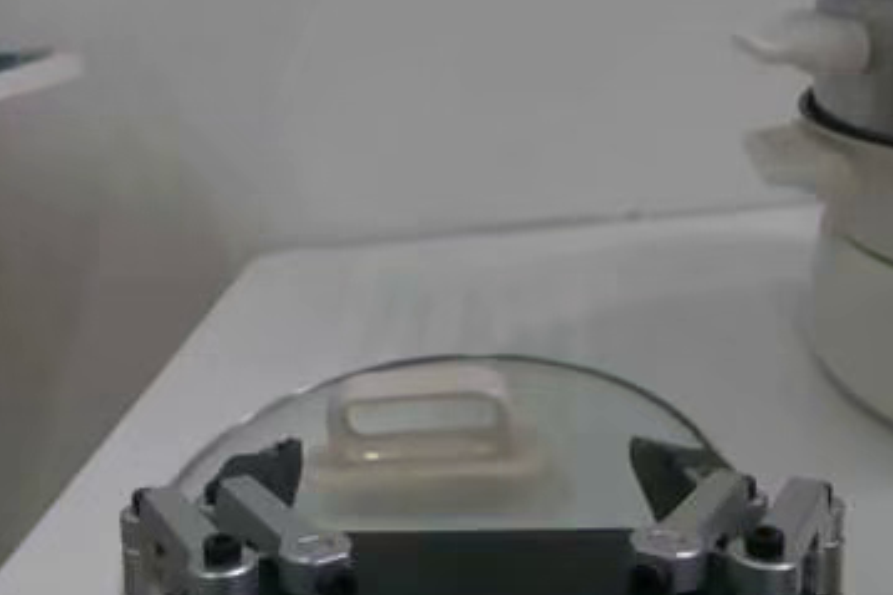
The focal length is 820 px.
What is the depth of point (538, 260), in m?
0.683
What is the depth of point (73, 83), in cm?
75.8
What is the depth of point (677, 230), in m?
0.702
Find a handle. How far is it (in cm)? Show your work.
Pixel: (819, 43)
Edge pixels: (735, 42), (869, 42)
Size in pixels = 869 − 735 = 134 px
Real size ≈ 6.2 cm
Depth = focal length × real size ÷ size in pixels = 820 × 6.2 ÷ 134 = 37.9 cm
